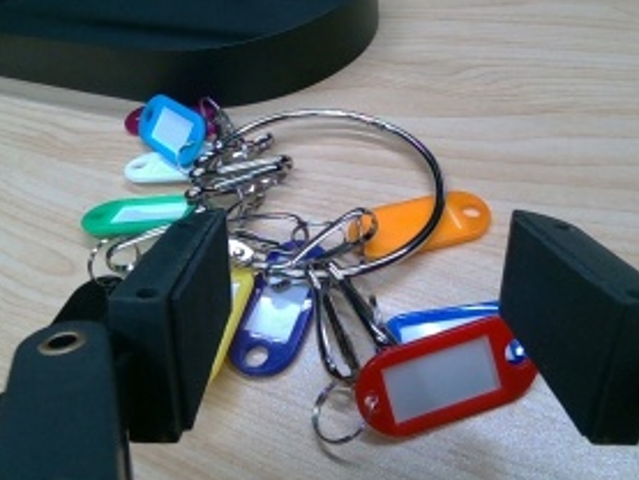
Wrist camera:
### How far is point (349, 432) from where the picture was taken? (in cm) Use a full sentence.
The depth of point (349, 432) is 12.8 cm.

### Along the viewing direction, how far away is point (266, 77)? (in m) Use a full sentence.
Relative to the camera, point (266, 77) sits at a depth of 0.224 m.

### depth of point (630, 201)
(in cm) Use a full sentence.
Point (630, 201) is at a depth of 16.6 cm.

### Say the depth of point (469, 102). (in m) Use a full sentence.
The camera sees point (469, 102) at a depth of 0.213 m.

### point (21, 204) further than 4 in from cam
Yes.

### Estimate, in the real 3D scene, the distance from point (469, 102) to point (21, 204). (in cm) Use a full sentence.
Taking depth into account, point (469, 102) and point (21, 204) are 19.1 cm apart.

